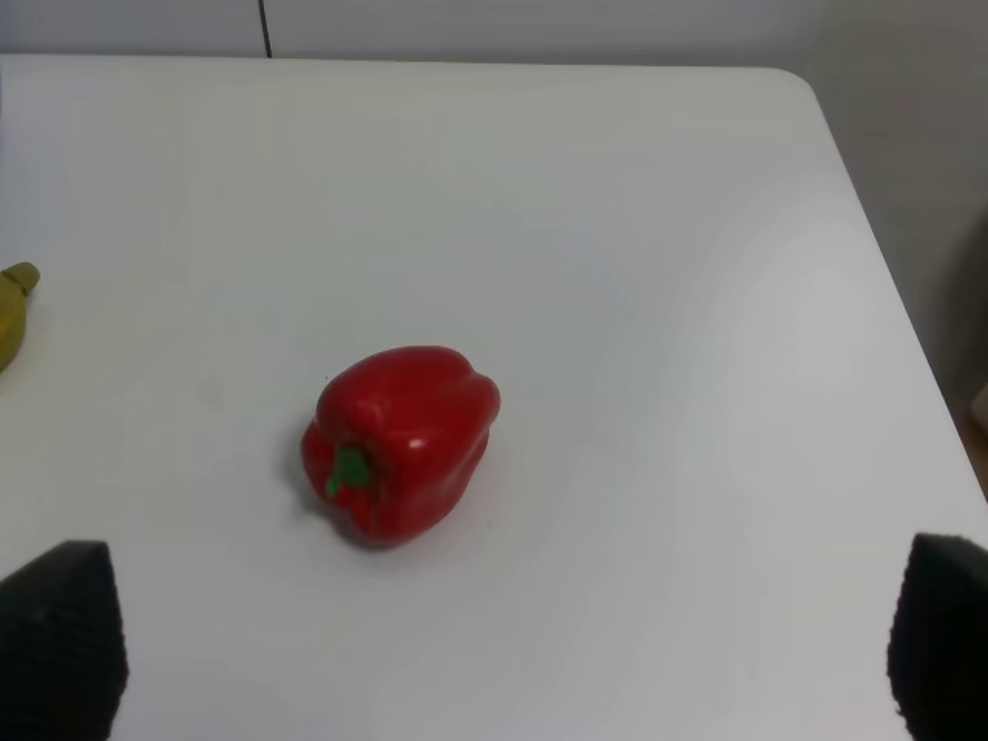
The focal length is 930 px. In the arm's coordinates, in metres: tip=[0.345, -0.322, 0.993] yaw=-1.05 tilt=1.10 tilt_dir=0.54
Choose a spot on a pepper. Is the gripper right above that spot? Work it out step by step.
Pepper: at (402, 442)
Where the gripper would land: below the picture
Error right in the picture ≈ -0.048 m
Error up in the picture ≈ 0.168 m
Picture right, in the arm's axes = (cos(yaw), sin(yaw)) = (cos(-1.05), sin(-1.05)) = (0.498, -0.867)
Picture up, in the arm's axes = (-sin(yaw), cos(yaw)) = (0.867, 0.498)
Move = error right × picture right + error up × picture up = -0.048 × (0.498, -0.867) + 0.168 × (0.867, 0.498) = (0.122, 0.125) m
Goal = tip + move = (0.345, -0.322) + (0.122, 0.125) = (0.467, -0.197) m
Distance to move = √(0.122² + 0.125²) = 0.175 m
Lined up (within 0.02 m)? 0.175 ≥ 0.02, so no
